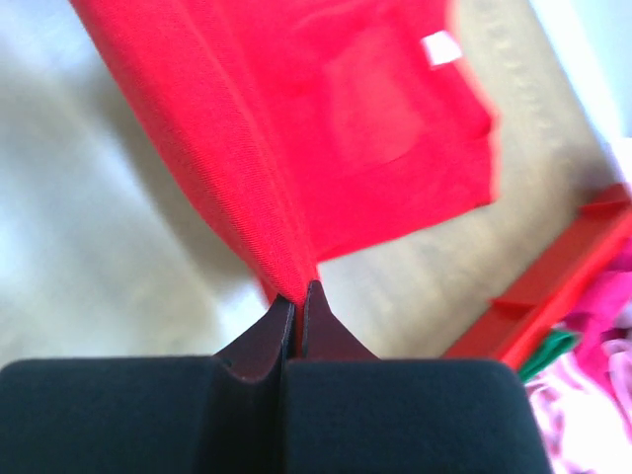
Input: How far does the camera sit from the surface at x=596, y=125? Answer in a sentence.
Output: The surface at x=596, y=125 lies at roughly 402 millimeters from the camera.
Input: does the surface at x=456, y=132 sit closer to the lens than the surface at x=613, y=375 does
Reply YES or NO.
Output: NO
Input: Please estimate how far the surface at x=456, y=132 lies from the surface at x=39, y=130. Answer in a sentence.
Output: In the real scene, the surface at x=456, y=132 and the surface at x=39, y=130 are separated by 306 millimeters, point to point.
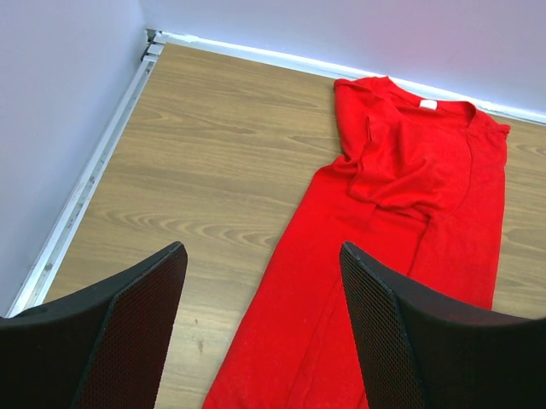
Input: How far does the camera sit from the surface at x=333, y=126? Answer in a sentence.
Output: The surface at x=333, y=126 lies at roughly 512 millimeters from the camera.
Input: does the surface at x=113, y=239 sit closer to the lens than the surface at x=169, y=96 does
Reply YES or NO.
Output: YES
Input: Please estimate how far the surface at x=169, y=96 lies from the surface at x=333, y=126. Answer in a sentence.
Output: In the real scene, the surface at x=169, y=96 and the surface at x=333, y=126 are separated by 252 millimeters, point to point.
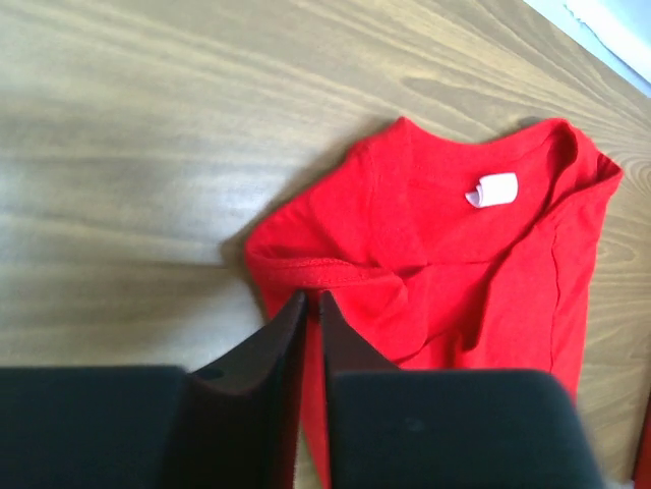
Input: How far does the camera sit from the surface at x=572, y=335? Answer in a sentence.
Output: The surface at x=572, y=335 lies at roughly 298 millimeters from the camera.
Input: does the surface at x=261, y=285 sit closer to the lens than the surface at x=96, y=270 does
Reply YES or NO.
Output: NO
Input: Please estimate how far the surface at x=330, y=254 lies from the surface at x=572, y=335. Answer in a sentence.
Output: In the real scene, the surface at x=330, y=254 and the surface at x=572, y=335 are separated by 230 millimeters, point to point.
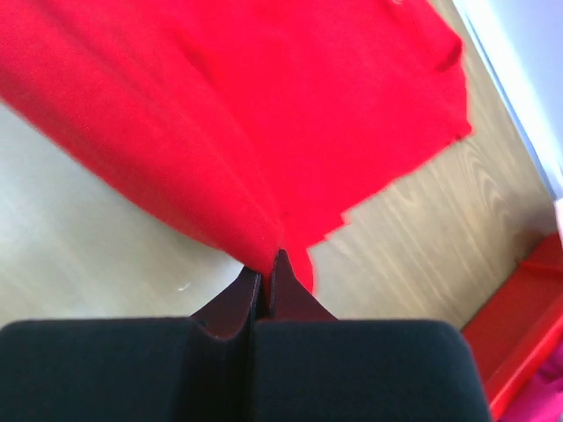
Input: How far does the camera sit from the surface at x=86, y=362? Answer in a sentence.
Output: The surface at x=86, y=362 lies at roughly 32 millimeters from the camera.
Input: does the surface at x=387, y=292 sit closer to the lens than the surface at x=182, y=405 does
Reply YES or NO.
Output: NO
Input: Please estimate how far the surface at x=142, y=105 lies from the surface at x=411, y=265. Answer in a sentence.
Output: In the real scene, the surface at x=142, y=105 and the surface at x=411, y=265 are separated by 240 millimeters, point to point.
